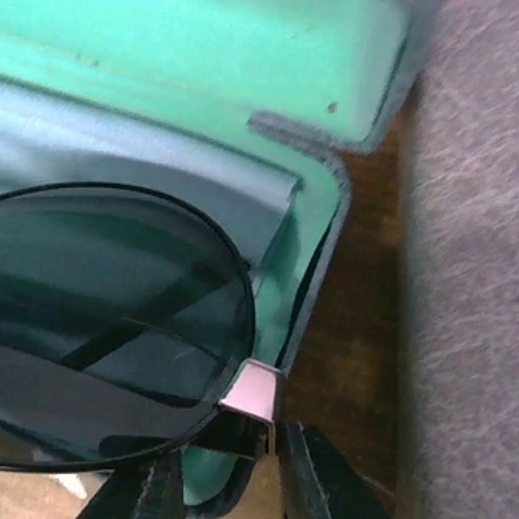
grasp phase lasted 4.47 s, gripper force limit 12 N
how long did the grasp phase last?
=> The grasp phase lasted 4.47 s.
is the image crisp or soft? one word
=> Soft
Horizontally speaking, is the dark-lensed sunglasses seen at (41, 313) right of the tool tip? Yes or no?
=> No.
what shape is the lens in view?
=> The lens is rounded, with a smoothly curved edge.
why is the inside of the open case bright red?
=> It isn't red, the inside of the case is green.
